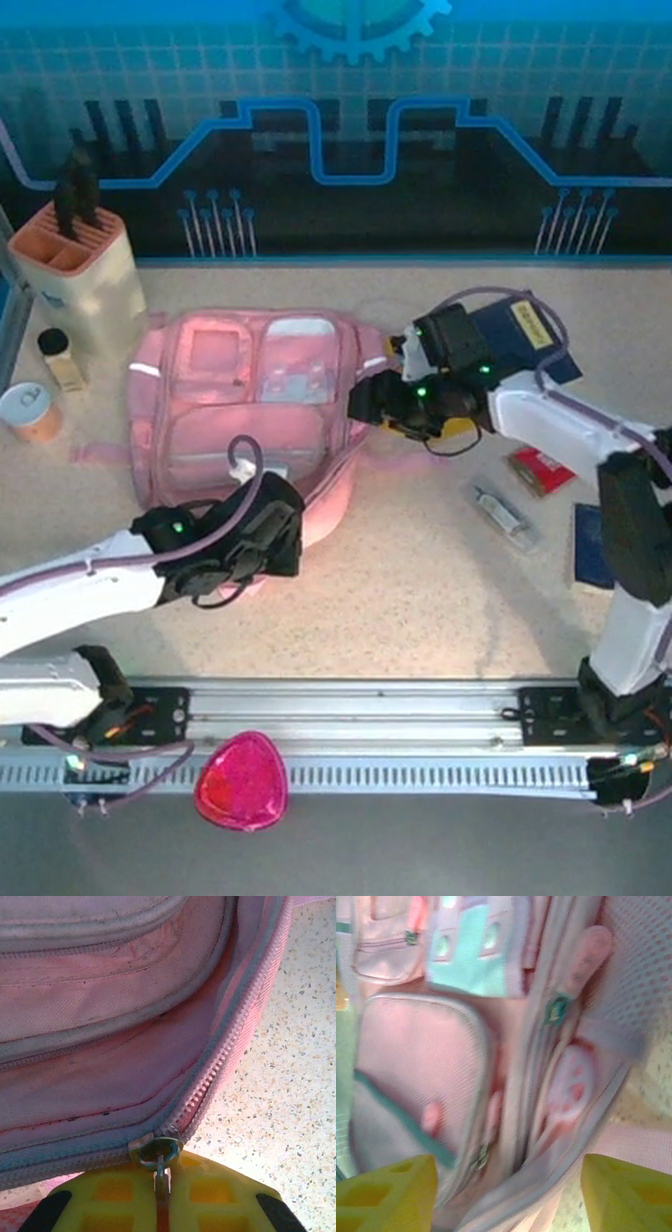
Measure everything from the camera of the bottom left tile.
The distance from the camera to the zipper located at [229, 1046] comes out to 0.092 meters.
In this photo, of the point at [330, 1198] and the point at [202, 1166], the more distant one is the point at [330, 1198].
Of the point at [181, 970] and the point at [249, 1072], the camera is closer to the point at [181, 970].
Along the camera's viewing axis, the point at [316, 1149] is 0.209 meters out.
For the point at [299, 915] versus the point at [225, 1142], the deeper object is the point at [299, 915].
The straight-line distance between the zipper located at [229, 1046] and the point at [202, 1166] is 0.039 meters.
